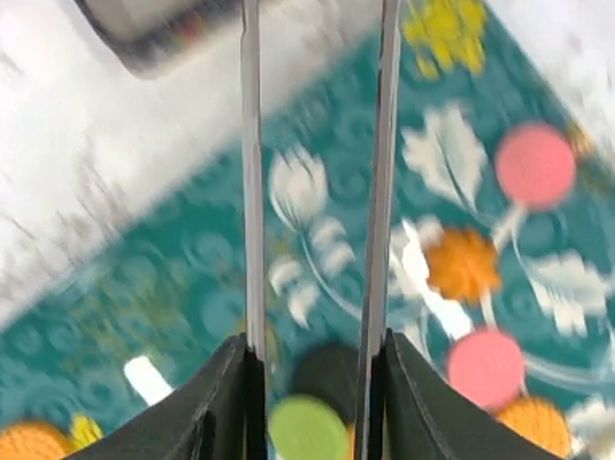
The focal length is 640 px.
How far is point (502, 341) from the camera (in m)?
0.350
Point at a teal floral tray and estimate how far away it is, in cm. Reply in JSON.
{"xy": [612, 328], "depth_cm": 36.3}
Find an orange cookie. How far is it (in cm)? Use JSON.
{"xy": [533, 417], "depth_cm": 35.0}
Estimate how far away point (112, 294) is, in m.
0.340
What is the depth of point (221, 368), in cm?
11.6
